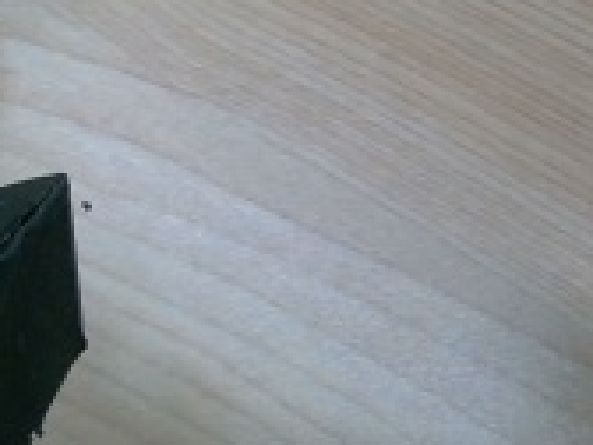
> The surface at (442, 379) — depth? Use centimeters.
12.8 cm.
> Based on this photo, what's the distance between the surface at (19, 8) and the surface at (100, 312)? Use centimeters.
6.9 cm.
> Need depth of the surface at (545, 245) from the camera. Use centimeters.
13.4 cm.
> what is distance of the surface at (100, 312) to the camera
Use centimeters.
13.7 cm.
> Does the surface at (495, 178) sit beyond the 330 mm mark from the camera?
Nope.
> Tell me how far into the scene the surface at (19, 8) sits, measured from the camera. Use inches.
6.3 in.
